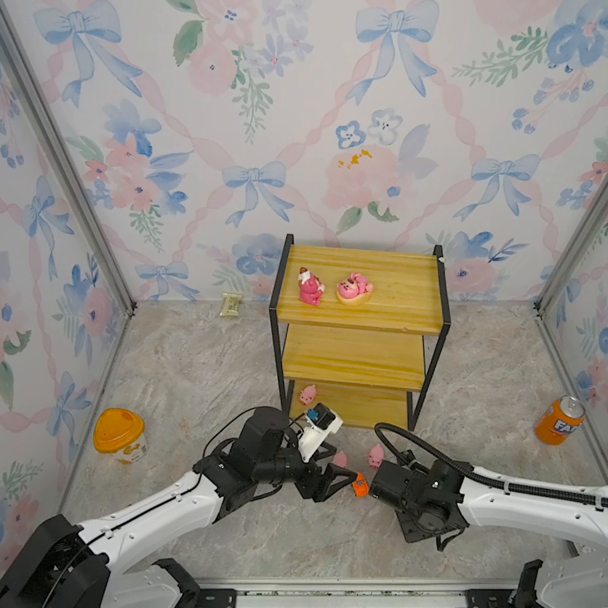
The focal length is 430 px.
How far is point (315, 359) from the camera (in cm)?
88.4
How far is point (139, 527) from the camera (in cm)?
48.8
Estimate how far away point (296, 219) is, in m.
1.055
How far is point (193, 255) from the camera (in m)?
1.128
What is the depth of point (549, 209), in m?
1.029
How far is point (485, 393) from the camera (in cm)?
104.5
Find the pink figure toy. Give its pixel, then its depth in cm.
(311, 289), 71.7 cm
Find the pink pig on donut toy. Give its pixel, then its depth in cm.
(352, 291), 72.8 cm
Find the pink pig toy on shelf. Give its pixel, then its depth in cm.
(306, 394), 100.2 cm
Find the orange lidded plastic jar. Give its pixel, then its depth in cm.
(119, 432), 85.3 cm
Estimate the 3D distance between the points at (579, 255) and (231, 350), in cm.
91.0
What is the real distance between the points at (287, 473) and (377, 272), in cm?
39.5
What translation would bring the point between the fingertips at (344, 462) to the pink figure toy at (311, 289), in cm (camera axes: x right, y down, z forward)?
-6.0, -30.4, -6.9
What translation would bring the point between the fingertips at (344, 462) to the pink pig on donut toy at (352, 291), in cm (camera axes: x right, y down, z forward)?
0.9, -30.3, -5.9
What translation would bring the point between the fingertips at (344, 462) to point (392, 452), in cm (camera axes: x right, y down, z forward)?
8.3, -2.3, -1.9
